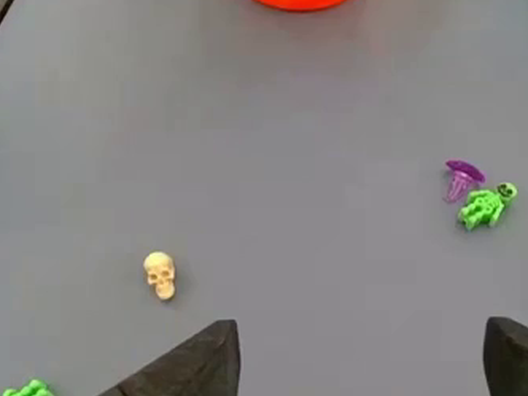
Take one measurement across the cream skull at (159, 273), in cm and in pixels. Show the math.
Physical size ≈ 2.3 cm
Edge pixels: (159, 252), (159, 298)
Apparent size = 298 − 252 = 46 px
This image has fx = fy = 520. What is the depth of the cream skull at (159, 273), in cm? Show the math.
Distance = focal length × physical size / apparent size = 520 × 2.3 / 46 = 26.0 cm
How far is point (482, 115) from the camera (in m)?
0.316
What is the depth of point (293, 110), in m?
0.320
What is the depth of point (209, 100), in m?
0.325
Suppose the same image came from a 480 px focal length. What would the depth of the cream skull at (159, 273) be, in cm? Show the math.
Distance = focal length × physical size / apparent size = 480 × 2.3 / 46 = 24.0 cm
